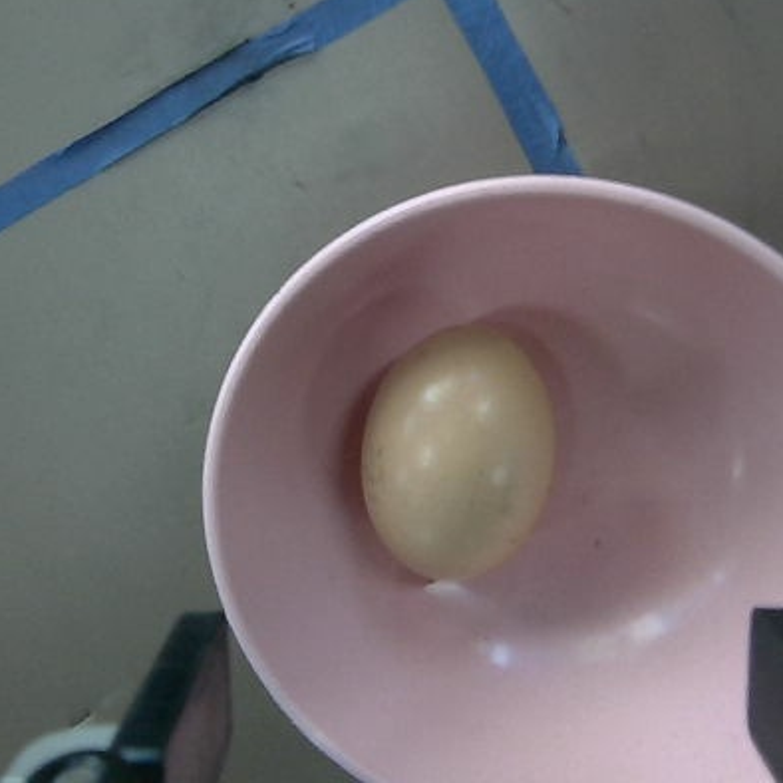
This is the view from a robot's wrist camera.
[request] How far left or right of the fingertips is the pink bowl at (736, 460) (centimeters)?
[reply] Close to 5.9 centimeters to the right.
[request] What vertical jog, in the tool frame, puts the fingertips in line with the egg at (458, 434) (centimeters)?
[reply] You'd move 2.7 centimeters up.
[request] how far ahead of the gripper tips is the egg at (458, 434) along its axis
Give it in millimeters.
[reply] 39 millimeters forward.
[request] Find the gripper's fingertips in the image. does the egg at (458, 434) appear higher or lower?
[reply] In the image, the egg at (458, 434) appears higher than the gripper's fingertips.
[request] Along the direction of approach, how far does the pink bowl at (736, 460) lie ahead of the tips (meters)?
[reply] About 0.045 meters along the axis.
